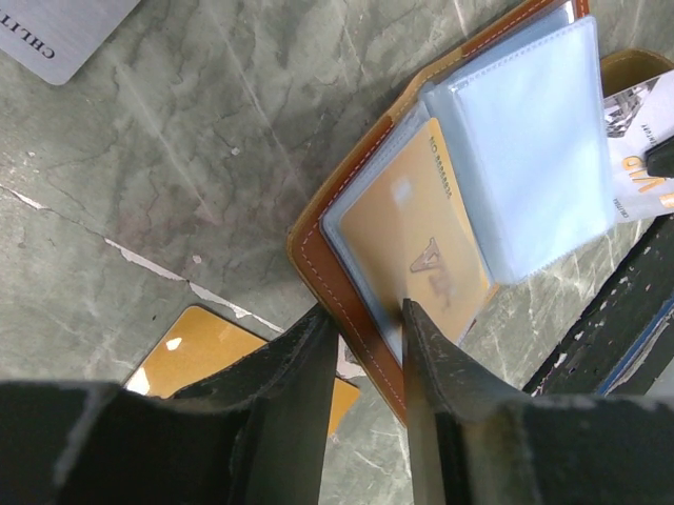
can u tell if the silver-white plastic card printed VIP located at column 50, row 32 is left or right of gripper
=> left
What lateral offset do the fingertips have to make up to be aligned with the orange-gold card located at column 407, row 231 in centimetres?
=> right: 1.2
Work out how far the orange-gold card located at column 407, row 231 is from the camera's viewpoint. Report lengths in centimetres. Number only.
=> 15.0
What forward advance puts the fingertips level with the silver-white plastic card printed VIP located at column 50, row 32 in centimetres? Number only.
=> 2.5
